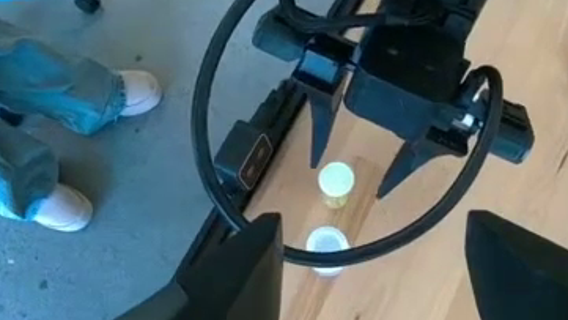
the depth at pixel (36, 74)?
Answer: 109.0 centimeters
Who's closer to the camera, pixel (11, 251) or pixel (324, 286)?
Answer: pixel (324, 286)
Depth to pixel (134, 63), please.
Answer: 145.1 centimeters
